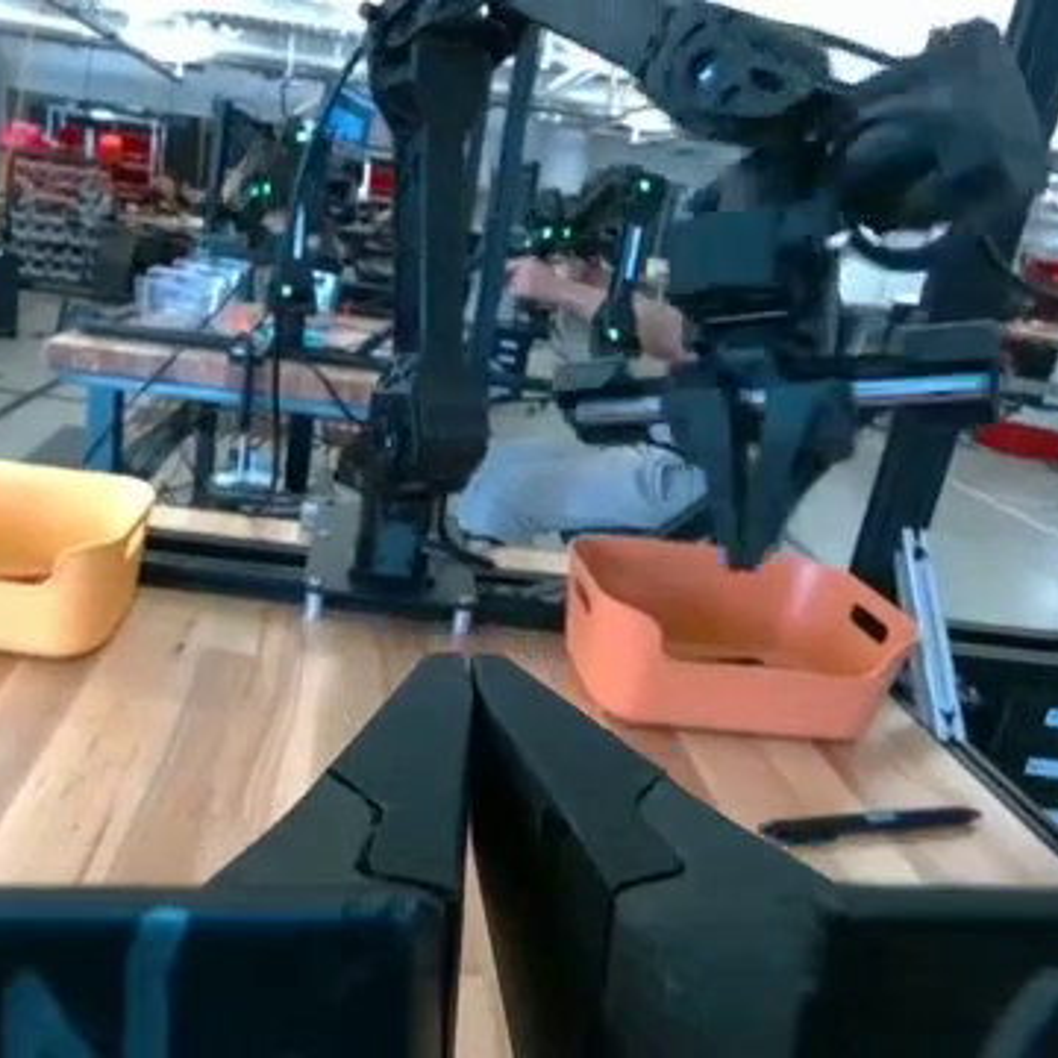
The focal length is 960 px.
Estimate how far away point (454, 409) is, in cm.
64.3
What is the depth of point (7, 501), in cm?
64.9
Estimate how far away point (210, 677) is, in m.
0.58
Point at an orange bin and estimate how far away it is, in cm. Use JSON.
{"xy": [803, 633], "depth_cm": 66.9}
